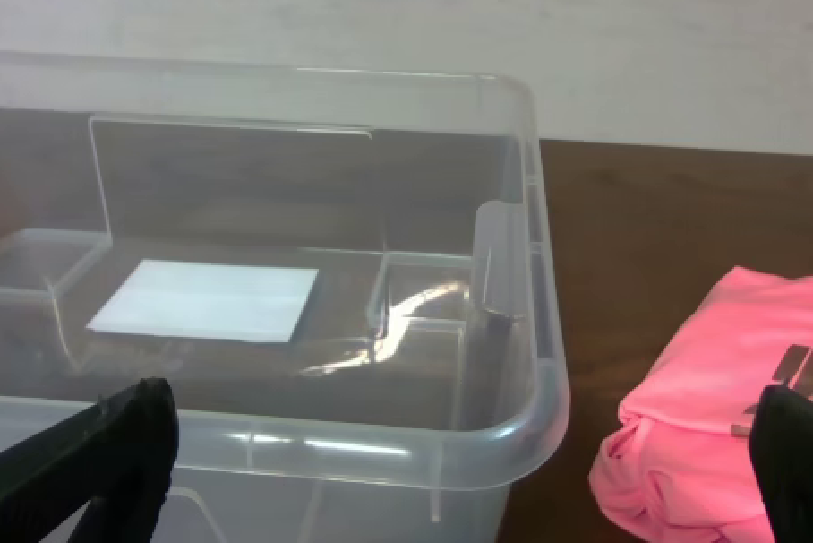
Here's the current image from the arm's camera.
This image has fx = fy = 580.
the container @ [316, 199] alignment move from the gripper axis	left: 0.10 m, down: 0.08 m
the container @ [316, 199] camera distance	0.39 m
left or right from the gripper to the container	left
